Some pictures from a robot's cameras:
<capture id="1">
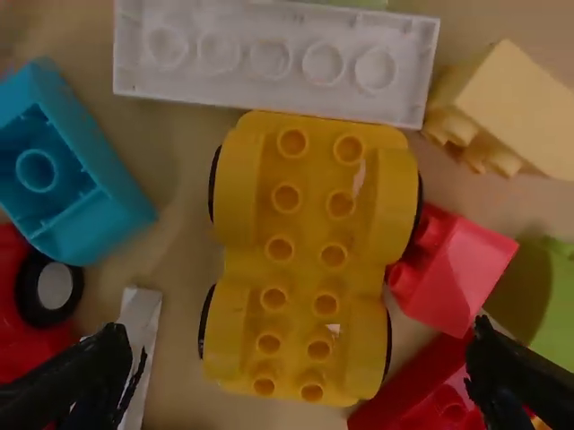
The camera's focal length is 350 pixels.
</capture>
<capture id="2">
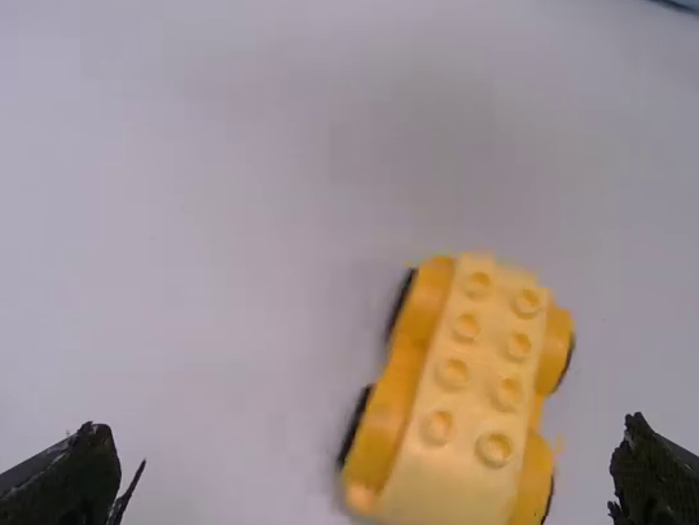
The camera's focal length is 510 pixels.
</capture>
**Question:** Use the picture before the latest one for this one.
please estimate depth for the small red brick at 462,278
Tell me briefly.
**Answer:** That's 4.1 inches.

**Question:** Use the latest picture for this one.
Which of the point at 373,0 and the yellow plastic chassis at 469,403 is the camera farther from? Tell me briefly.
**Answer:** The point at 373,0 is further away.

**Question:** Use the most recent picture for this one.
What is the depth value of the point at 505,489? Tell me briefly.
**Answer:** Looks like 5.0 inches.

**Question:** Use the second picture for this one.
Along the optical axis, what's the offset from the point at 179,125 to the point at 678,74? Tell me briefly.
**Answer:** 2.7 inches more distance.

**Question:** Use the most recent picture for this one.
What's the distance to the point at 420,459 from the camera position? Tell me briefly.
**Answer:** The point at 420,459 sits about 5.2 inches away.

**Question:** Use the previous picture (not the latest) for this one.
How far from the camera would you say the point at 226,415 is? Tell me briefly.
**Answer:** Roughly 6.0 inches.

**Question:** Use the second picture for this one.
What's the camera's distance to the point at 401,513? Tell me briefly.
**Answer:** That's 5.2 inches.

